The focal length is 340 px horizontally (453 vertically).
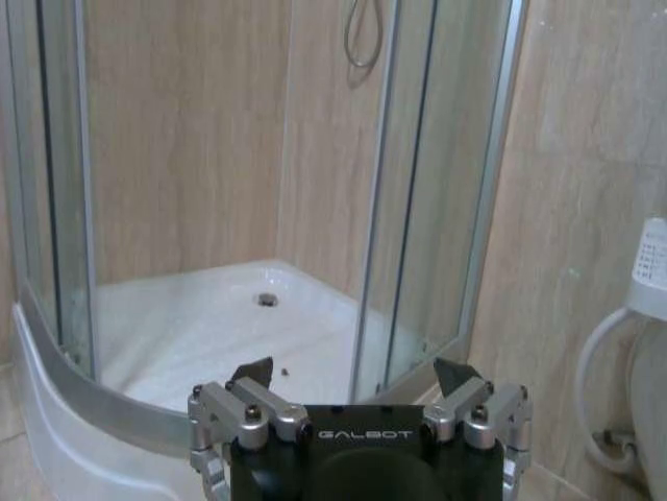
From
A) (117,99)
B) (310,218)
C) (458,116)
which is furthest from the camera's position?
(310,218)

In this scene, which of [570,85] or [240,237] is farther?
[240,237]

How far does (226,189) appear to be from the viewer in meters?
1.289

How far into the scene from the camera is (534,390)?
88.7cm

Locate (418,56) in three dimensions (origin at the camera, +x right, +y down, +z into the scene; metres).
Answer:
(0.147, -0.267, 0.600)

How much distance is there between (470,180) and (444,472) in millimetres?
851

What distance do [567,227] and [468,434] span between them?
86.1cm

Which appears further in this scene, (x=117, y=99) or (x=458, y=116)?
(x=117, y=99)

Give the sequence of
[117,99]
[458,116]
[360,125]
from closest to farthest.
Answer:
[458,116], [117,99], [360,125]

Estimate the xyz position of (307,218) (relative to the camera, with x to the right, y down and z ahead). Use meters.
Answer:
(-0.113, -0.117, 1.376)

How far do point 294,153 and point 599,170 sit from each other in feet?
3.335

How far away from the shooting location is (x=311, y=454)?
0.430 ft

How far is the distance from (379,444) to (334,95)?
48.55 inches

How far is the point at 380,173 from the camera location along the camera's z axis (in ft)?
2.009

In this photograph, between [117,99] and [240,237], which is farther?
[240,237]

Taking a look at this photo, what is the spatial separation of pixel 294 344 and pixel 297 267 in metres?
0.425

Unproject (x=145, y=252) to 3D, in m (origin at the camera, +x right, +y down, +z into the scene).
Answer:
(-0.629, -0.013, 1.115)

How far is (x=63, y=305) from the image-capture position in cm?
67.4

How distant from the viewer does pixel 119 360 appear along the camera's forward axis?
0.851m

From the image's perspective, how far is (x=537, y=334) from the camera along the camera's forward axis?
878 millimetres

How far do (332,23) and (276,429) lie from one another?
130.4 cm

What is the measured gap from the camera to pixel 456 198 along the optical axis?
0.841 meters

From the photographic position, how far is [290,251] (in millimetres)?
1452
